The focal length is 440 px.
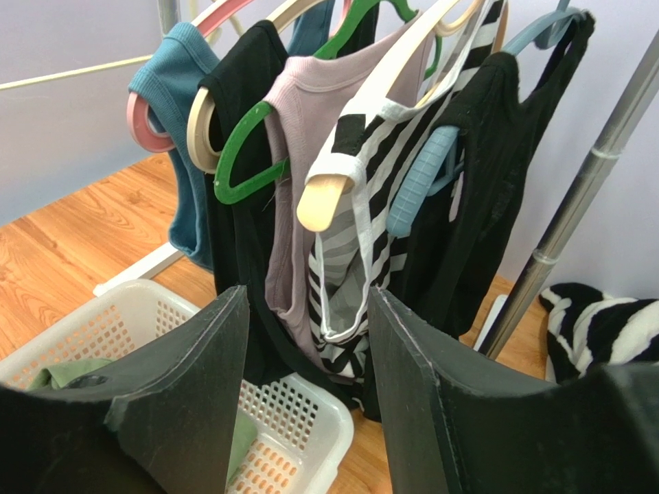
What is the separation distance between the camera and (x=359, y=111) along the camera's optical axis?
27.5 centimetres

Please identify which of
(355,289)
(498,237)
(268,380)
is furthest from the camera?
(498,237)

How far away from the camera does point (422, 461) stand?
0.262 ft

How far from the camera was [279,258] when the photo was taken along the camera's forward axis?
38.7 centimetres

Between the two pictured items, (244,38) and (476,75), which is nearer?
(476,75)

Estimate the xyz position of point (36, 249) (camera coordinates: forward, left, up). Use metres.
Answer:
(0.724, 0.498, -0.004)

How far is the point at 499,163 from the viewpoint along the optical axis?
35.9cm

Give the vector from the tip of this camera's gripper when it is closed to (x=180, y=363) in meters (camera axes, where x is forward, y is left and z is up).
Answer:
(-0.068, 0.021, -0.005)

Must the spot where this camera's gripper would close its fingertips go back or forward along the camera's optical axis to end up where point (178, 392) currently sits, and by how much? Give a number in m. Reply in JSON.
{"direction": "back", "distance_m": 0.077}

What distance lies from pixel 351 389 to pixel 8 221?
730mm

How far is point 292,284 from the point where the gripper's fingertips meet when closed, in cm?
25.6

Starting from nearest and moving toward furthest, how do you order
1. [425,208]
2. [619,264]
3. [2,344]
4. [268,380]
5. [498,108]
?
[498,108], [425,208], [268,380], [2,344], [619,264]

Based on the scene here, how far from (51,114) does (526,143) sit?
32.21 inches

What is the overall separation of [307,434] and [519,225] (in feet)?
1.565

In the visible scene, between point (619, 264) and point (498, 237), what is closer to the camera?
point (498, 237)

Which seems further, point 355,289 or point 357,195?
point 355,289

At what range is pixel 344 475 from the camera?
516 millimetres

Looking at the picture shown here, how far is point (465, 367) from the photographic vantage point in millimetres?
81

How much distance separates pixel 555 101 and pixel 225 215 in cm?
34.3

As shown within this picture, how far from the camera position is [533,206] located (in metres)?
0.704

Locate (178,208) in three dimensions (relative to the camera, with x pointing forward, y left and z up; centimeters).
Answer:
(44.6, 15.4, 3.9)

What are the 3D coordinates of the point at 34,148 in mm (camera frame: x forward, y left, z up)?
(801, 554, 185)

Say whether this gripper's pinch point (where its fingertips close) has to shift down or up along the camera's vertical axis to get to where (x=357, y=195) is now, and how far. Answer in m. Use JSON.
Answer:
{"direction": "up", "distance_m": 0.052}

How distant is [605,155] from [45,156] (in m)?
0.904

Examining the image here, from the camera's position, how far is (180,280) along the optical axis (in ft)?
2.337

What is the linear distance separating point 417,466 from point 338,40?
325mm

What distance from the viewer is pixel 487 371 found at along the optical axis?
77 millimetres
